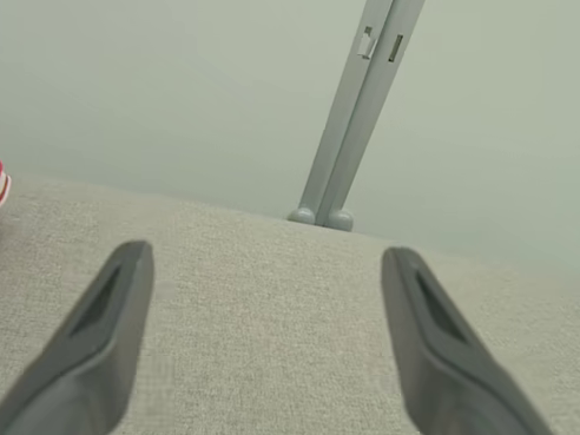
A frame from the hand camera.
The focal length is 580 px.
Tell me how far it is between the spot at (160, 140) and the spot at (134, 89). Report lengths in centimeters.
7.0
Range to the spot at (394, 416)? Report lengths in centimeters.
28.9
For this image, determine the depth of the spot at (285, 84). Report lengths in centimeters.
69.0
